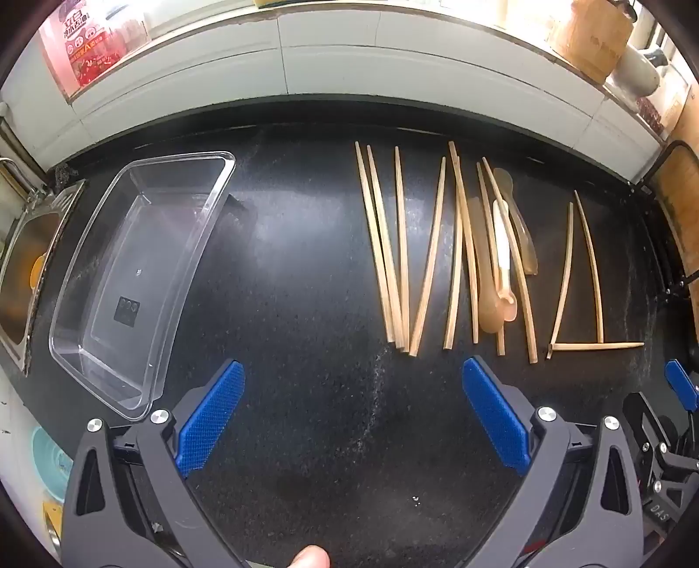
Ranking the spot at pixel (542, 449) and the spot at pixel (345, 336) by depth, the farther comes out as the spot at pixel (345, 336).
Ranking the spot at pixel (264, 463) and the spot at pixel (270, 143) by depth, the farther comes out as the spot at pixel (270, 143).
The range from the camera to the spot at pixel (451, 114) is 10.5 inches.
